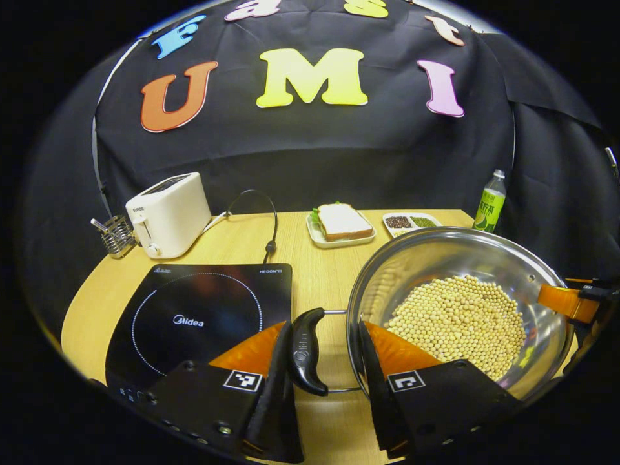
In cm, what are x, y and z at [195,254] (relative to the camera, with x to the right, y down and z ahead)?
(-25.2, 5.2, 39.9)

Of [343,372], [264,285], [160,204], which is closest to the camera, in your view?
[343,372]

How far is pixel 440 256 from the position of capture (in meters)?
0.20

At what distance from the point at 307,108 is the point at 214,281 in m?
0.57

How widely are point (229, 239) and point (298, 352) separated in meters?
0.40

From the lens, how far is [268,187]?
2.031 feet

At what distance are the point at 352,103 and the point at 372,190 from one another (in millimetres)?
328

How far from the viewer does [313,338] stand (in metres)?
0.11

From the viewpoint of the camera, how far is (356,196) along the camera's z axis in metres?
0.64

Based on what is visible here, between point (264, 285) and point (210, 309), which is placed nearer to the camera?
point (210, 309)

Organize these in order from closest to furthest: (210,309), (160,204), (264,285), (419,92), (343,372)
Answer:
1. (343,372)
2. (210,309)
3. (264,285)
4. (160,204)
5. (419,92)

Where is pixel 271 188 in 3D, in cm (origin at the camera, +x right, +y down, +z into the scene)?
(-12.1, -15.5, 62.1)

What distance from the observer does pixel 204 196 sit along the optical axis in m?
0.50

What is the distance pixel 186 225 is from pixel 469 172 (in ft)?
2.96

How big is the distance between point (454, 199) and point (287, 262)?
647 mm

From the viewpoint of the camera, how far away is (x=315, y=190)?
632 millimetres

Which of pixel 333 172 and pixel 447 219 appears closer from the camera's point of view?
pixel 447 219

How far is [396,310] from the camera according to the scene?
18.8 cm

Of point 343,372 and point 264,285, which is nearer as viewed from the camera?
point 343,372

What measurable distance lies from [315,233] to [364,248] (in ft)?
0.37

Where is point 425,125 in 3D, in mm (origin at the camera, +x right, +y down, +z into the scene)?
(362, -398, 503)

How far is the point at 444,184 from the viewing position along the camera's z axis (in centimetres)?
59.0

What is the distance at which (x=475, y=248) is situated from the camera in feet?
0.62
